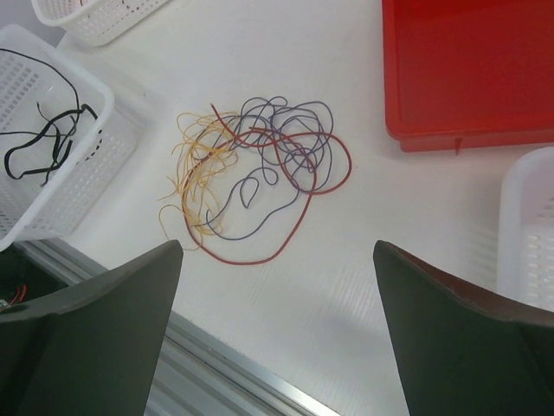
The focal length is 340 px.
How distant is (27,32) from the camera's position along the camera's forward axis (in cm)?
53.8

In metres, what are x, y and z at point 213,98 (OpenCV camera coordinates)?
(-0.102, -0.168, 0.519)

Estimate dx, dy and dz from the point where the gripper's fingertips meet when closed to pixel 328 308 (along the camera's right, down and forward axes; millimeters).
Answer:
(58, 98, 232)

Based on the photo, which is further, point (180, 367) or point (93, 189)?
point (93, 189)

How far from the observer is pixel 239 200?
1.489 feet

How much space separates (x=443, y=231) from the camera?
36.9 cm

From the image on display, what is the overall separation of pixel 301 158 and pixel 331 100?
0.091 metres

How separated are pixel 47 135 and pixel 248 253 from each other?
1.494 ft

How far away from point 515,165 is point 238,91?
1.230 ft

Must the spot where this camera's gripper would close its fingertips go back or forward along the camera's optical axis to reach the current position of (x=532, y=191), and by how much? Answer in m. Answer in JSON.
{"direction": "forward", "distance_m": 0.136}

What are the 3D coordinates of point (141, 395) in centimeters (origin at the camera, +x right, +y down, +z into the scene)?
(-4.5, 6.1, 10.7)

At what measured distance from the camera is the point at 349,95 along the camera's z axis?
45.1 centimetres

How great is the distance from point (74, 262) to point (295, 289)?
1.165ft

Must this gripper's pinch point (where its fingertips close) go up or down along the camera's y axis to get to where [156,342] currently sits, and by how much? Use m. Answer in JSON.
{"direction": "down", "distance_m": 0.031}

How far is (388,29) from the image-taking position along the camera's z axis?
37.9 cm

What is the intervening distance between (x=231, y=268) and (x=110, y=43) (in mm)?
503

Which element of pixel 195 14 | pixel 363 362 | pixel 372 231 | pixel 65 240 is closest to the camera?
pixel 363 362

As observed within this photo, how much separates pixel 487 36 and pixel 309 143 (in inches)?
9.97

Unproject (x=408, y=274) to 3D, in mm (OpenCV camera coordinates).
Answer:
(42, 22, 110)

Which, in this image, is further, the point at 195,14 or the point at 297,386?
the point at 195,14

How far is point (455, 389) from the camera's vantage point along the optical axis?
80mm

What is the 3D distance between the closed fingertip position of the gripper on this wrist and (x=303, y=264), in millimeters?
261

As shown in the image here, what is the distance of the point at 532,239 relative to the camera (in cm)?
33.3

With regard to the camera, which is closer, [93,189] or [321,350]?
[321,350]

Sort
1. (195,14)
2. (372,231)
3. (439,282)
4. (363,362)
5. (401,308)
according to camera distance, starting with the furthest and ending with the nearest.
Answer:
1. (195,14)
2. (372,231)
3. (363,362)
4. (401,308)
5. (439,282)

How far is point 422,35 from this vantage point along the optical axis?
44.0 centimetres

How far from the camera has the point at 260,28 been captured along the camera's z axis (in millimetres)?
532
